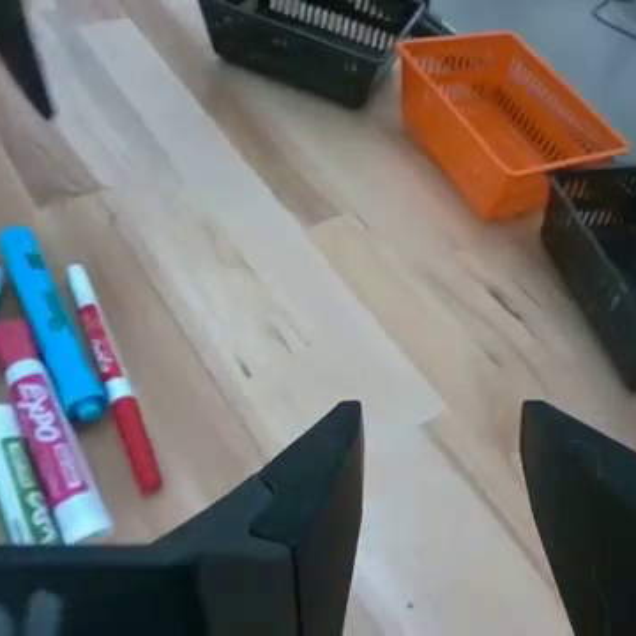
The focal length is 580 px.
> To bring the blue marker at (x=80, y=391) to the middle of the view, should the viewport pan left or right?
left
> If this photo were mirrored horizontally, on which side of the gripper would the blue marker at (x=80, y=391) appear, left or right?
right
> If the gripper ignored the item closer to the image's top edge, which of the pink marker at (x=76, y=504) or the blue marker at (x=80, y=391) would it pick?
the pink marker
